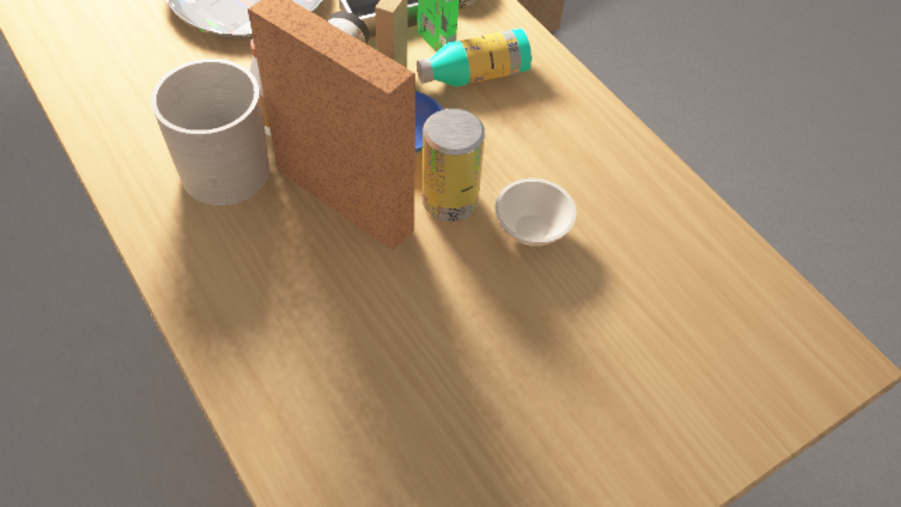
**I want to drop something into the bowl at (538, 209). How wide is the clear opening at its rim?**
8 centimetres

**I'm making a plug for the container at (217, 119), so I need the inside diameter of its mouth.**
10 centimetres

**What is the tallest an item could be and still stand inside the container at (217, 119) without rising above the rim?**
12 centimetres

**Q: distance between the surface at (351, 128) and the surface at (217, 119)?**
25 centimetres

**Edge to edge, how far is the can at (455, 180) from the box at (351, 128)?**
3 centimetres

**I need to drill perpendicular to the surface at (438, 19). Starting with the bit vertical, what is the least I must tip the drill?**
90 deg

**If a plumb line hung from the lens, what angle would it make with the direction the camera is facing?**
35 deg

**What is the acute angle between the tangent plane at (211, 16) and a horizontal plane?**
0 deg

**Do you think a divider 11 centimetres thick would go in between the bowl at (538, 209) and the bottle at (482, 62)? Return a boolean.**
True

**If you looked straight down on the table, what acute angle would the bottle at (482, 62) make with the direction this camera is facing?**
68 deg

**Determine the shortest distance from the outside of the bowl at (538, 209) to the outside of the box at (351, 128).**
9 centimetres

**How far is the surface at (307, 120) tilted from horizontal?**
90 deg

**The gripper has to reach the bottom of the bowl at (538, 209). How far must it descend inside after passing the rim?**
3 centimetres

